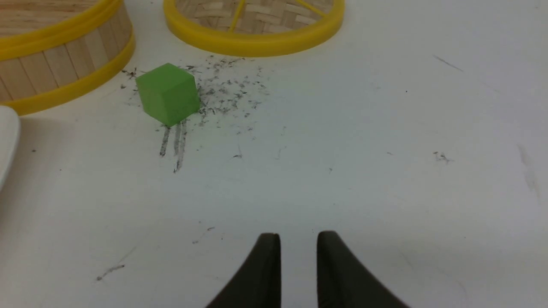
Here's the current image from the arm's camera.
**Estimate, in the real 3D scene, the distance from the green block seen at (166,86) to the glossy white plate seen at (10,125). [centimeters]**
11.6

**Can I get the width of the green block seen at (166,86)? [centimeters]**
5.1

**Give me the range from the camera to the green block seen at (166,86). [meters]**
0.313

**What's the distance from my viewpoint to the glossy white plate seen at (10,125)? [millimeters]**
288

